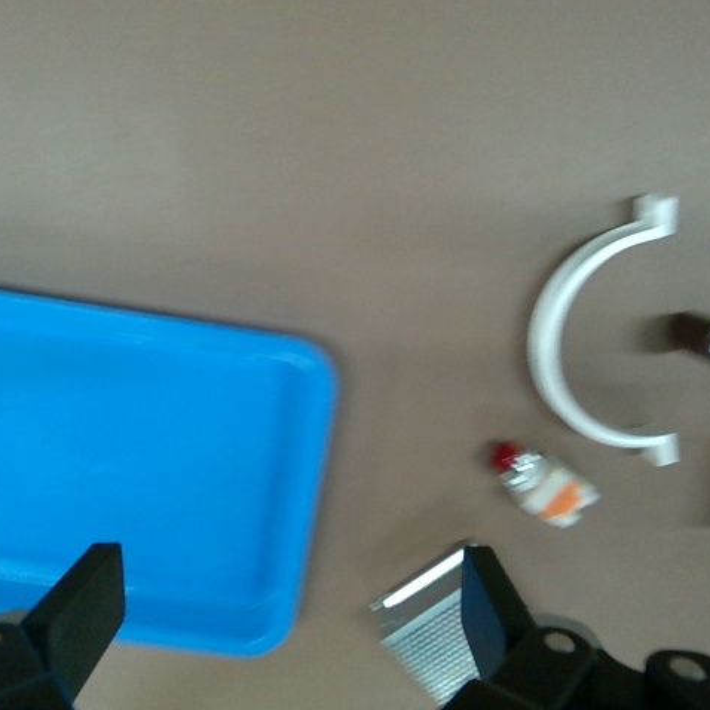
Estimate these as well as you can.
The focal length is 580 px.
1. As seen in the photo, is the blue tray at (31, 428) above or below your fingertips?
above
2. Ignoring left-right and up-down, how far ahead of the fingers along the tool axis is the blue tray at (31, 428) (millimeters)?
roughly 260 millimetres
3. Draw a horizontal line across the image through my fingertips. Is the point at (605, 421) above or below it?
above
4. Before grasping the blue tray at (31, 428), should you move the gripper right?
no
